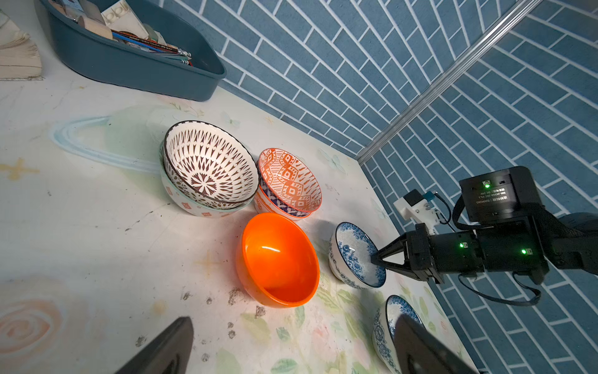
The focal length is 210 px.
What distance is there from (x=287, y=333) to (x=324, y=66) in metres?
0.599

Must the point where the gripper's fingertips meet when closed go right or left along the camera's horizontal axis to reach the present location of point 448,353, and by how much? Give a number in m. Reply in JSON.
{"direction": "right", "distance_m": 0.050}

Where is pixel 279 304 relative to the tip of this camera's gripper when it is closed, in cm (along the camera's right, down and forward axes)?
(-1.4, 5.1, 12.3)

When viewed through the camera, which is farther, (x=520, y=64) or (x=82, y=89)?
(x=520, y=64)

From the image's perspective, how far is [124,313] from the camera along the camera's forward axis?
18.0 cm

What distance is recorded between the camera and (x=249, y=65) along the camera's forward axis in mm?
520

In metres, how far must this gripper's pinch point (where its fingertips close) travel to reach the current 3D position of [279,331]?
0.189

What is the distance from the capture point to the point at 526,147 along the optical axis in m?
0.555

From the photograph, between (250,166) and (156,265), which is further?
(250,166)

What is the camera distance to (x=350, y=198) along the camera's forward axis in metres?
0.613

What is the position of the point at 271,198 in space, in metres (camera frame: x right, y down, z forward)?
(-0.030, -0.002, 0.290)

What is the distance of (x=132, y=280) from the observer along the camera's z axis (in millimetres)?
195

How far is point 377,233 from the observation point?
0.587 m

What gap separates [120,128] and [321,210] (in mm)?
366

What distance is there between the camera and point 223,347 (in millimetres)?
211

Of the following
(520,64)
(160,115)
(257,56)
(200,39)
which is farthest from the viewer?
(520,64)

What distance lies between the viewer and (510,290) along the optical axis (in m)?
0.530

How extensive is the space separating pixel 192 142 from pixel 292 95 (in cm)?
42.7

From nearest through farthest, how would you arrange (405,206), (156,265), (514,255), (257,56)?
(156,265) < (514,255) < (405,206) < (257,56)

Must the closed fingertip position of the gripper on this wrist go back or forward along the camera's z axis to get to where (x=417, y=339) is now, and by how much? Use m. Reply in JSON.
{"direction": "back", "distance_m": 0.022}

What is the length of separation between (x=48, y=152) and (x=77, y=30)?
139 millimetres

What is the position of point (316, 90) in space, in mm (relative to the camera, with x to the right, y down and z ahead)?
(73, -307, 625)

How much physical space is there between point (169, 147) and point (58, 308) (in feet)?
0.507

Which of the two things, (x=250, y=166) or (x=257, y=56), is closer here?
(x=250, y=166)

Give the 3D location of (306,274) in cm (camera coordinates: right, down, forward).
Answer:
(1.8, 9.1, 27.4)

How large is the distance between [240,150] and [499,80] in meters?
0.790

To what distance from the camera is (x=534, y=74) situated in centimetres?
56.1
